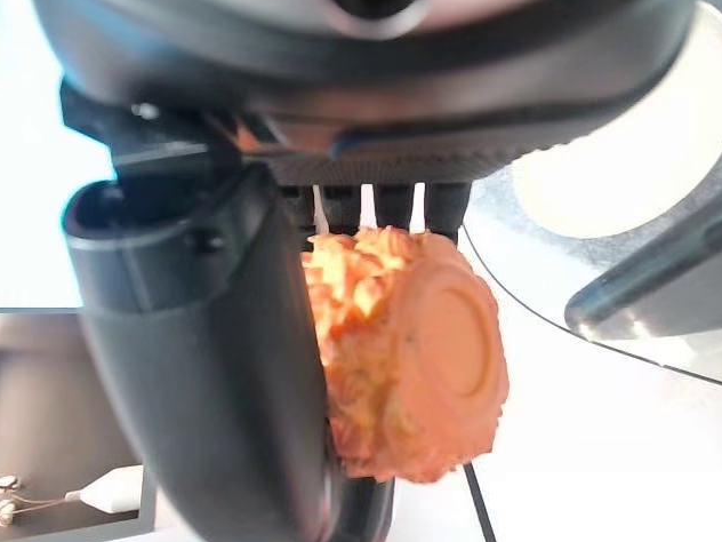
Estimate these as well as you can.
the point at <665, 296>-the point at <409, 82> closer to camera:
the point at <409, 82>
dist the point at <409, 82> to the point at <470, 316>:
6.9 centimetres
the point at <326, 201> ↔ the point at <651, 228> distance:
25.9 centimetres
dist the point at <665, 296> to the point at <322, 406>:
29.7 centimetres
which nearer the point at <326, 201> or the point at <470, 316>:
the point at <470, 316>
the point at <322, 406> camera range:
6.8 centimetres
range to the point at <374, 337>:
8.3 centimetres
